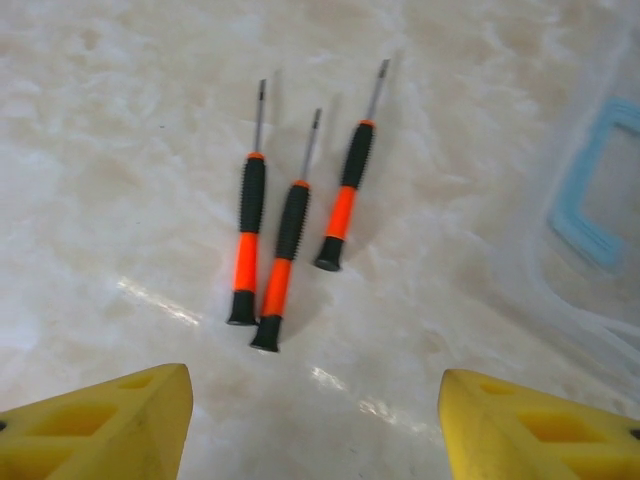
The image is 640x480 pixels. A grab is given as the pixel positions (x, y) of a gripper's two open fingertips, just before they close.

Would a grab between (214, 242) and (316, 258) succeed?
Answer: No

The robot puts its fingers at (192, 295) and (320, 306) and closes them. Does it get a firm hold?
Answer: Yes

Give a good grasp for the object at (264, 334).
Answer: [[203, 274], [319, 286]]

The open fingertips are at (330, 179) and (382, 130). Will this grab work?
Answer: No

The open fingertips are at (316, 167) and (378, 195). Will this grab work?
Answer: Yes

